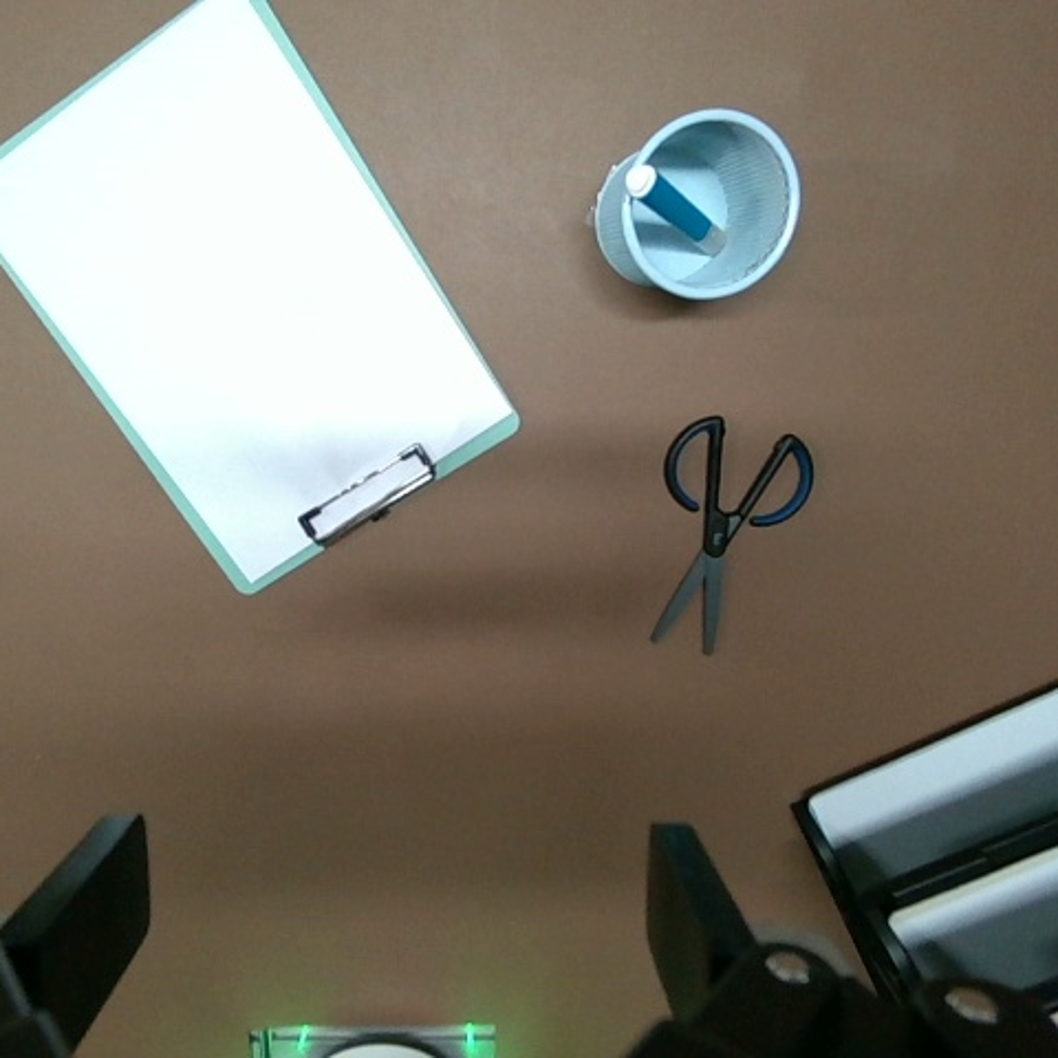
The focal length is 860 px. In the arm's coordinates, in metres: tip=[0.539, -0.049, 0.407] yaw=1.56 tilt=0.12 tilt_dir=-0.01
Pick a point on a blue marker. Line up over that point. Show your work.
Blue marker: pixel (644, 181)
Spot straight below the gripper: (437, 476)
Gap right in the picture: about 0.103 m
Gap up in the picture: about 0.162 m
Picture right, in the arm's axes = (cos(yaw), sin(yaw)) = (cos(1.56), sin(1.56)) = (0.011, 1.000)
Picture up, in the arm's axes = (-sin(yaw), cos(yaw)) = (-1.000, 0.011)
Move = gap right * picture right + gap up * picture up = 0.103 * (0.011, 1.000) + 0.162 * (-1.000, 0.011) = (-0.161, 0.105) m
New position = tip + move = (0.539, -0.049) + (-0.161, 0.105) = (0.378, 0.056) m
Length of the move = sqrt((-0.161)^2 + 0.105^2) = 0.192 m
Lined up before moving (within 0.02 m)? 0.192 >= 0.02, so no
